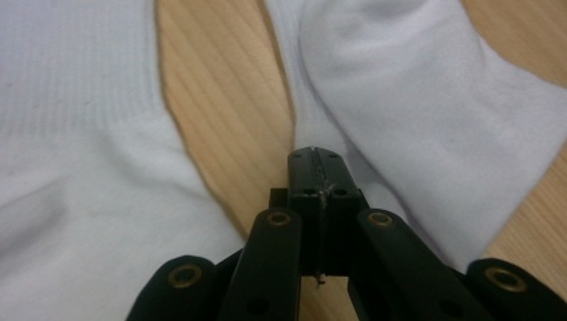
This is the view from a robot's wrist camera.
the surface at 35,178 camera distance (mm):
104
depth difference (the surface at 145,87 farther than the surface at 273,233) (mm):
47
the surface at 367,166 to the surface at 490,218 dist (mm):
45
